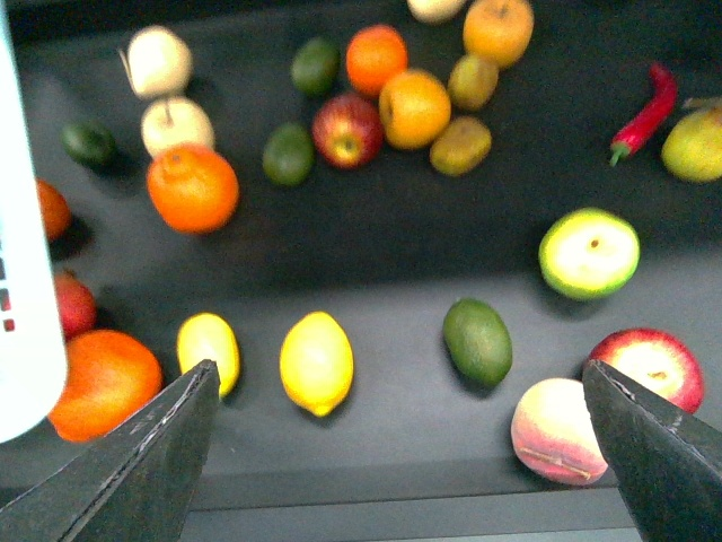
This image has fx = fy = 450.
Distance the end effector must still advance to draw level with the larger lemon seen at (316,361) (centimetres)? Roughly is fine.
Approximately 22 centimetres

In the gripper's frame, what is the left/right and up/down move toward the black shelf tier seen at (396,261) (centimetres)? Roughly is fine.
3 centimetres to the right; 16 centimetres down

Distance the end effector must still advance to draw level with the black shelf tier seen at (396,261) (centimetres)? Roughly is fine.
Approximately 35 centimetres

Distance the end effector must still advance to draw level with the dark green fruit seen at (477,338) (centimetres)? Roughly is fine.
Approximately 24 centimetres

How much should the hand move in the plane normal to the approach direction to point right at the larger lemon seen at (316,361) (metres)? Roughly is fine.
0.05 metres to the left; 0.19 metres down

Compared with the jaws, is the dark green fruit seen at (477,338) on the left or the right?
Right

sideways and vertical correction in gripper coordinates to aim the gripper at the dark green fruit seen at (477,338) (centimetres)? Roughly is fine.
9 centimetres to the right; 17 centimetres down

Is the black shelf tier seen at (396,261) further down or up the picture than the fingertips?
Up

